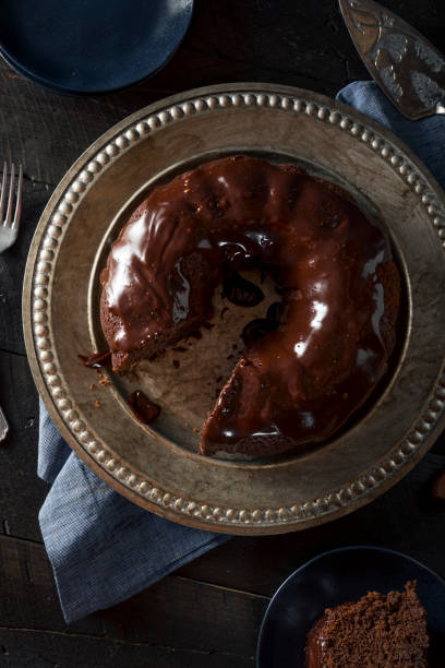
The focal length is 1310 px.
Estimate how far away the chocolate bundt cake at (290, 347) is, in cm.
119.2
